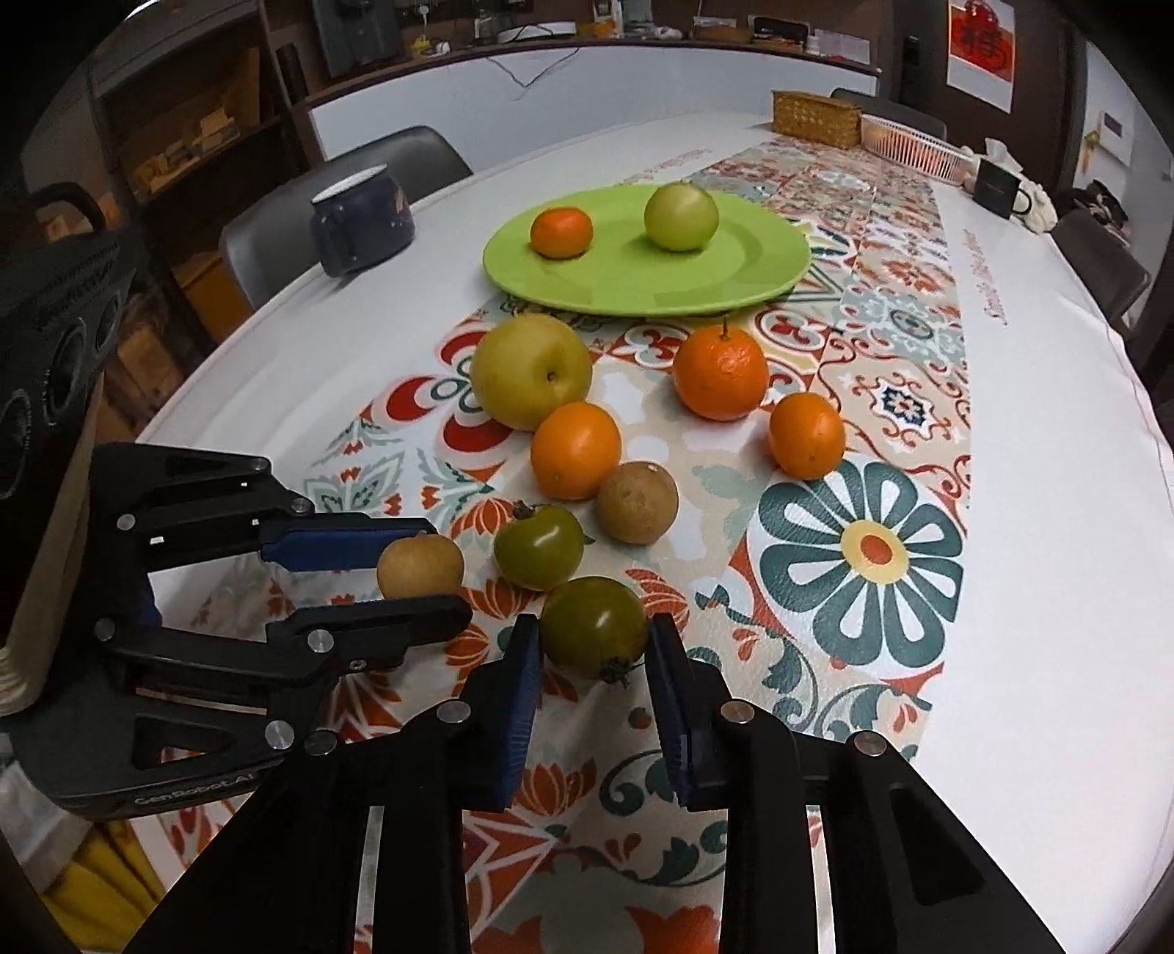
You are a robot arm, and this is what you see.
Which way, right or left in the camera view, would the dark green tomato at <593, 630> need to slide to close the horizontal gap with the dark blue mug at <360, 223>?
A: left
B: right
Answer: A
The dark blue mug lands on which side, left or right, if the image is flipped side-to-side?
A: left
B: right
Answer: B
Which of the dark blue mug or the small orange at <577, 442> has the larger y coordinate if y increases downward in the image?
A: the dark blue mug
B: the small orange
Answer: B
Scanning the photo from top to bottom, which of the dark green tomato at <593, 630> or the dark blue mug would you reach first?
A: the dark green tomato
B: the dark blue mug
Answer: B
